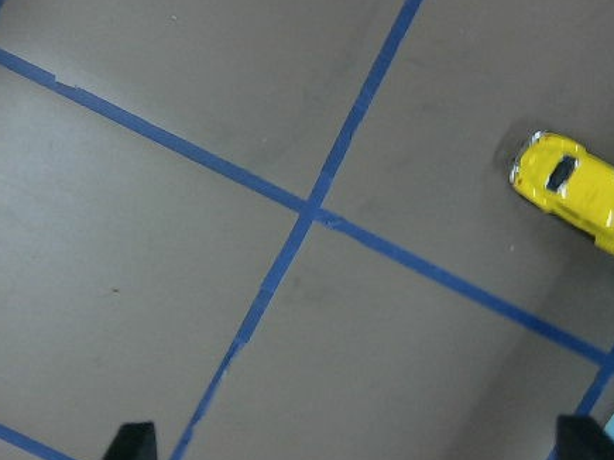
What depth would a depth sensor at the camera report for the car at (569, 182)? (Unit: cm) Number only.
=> 41.4
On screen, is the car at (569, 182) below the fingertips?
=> no
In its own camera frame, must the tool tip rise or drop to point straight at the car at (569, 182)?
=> up
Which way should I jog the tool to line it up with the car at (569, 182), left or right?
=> right
